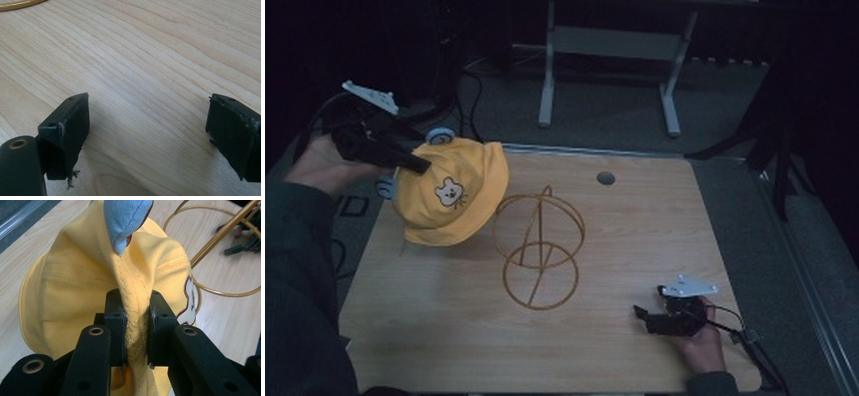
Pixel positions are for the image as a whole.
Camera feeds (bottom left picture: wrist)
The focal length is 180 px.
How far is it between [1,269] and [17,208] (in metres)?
1.150

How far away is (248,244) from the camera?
1.580 ft

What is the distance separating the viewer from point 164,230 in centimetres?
49.8

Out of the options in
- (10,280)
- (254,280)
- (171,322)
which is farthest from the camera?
(254,280)

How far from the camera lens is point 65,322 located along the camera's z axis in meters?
0.151

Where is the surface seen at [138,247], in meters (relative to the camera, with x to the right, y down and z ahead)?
(0.005, -0.032, 0.115)

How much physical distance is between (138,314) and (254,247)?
52.1 cm

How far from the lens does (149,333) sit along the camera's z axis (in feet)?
0.290

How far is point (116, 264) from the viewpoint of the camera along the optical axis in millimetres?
91

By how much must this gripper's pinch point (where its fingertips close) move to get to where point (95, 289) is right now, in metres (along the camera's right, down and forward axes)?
(-0.029, -0.009, 0.026)

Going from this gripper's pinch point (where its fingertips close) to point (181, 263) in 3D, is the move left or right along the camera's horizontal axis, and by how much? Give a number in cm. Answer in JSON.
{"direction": "right", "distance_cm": 3.9}

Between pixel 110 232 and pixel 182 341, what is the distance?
2.36 inches

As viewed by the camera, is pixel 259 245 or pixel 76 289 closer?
pixel 76 289

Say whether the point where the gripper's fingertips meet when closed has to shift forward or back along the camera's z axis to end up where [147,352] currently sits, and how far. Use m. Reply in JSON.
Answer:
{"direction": "back", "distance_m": 0.023}

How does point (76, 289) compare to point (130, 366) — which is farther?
point (76, 289)

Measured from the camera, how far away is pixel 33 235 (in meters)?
0.420

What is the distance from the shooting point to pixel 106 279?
131 mm

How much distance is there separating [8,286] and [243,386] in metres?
0.431

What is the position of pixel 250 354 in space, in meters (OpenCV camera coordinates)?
(0.264, 0.125, 0.410)

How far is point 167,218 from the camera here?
1.712 ft

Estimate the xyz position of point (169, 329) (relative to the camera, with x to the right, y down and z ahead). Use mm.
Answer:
(17, 14, 82)

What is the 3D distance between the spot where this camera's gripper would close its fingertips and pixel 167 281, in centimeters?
4.1

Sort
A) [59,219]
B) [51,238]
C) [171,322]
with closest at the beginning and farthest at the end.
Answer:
[171,322] < [51,238] < [59,219]

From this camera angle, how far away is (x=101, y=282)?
134 mm

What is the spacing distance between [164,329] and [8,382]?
2.41 inches

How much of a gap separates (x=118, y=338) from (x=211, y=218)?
23.39 inches

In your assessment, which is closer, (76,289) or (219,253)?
(76,289)
